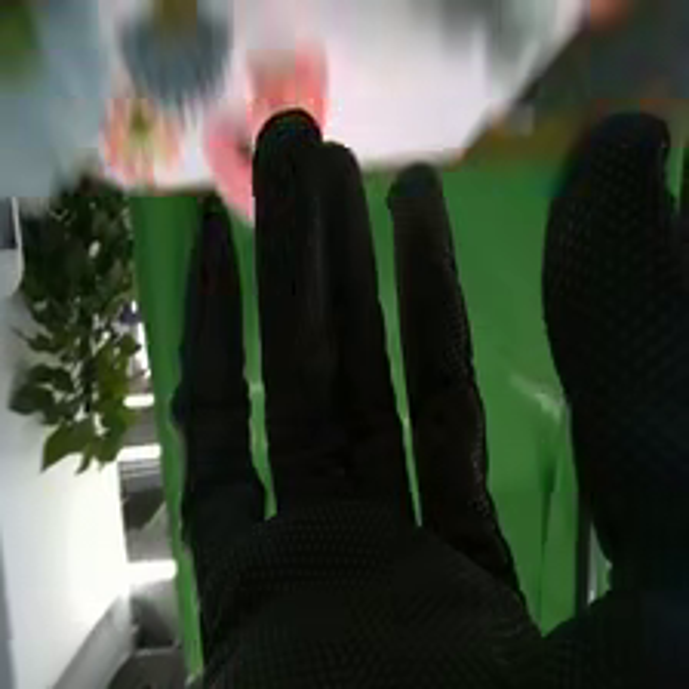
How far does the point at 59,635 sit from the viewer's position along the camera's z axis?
8.395ft

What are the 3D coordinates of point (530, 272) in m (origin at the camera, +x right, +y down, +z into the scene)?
(0.663, -0.143, 1.256)

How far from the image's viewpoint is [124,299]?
2332mm

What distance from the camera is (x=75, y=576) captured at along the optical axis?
2709 mm

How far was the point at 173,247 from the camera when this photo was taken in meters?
1.209

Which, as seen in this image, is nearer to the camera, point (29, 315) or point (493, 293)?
point (493, 293)

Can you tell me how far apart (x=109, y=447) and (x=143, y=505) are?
1142mm

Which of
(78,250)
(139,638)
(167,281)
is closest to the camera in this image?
(167,281)

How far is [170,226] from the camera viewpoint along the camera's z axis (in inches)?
47.28

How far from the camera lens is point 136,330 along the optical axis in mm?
2500

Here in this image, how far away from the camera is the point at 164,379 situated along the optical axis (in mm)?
1251

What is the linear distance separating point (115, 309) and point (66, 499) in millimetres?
1006

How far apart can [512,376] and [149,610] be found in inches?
148.72

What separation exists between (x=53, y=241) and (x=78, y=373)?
50.9cm

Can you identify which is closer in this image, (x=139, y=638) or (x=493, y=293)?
(x=493, y=293)

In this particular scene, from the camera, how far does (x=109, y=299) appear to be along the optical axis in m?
2.298

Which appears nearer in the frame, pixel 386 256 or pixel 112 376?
pixel 386 256

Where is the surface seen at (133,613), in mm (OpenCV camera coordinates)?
(-2174, 1553, 3498)

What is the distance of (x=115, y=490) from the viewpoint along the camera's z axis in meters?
3.162

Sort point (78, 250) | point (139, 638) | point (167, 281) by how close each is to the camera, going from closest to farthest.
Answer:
1. point (167, 281)
2. point (78, 250)
3. point (139, 638)

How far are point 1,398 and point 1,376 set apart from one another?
2.98 inches

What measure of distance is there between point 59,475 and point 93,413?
17.12 inches

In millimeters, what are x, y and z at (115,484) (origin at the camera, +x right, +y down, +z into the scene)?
(-2133, 735, 3162)
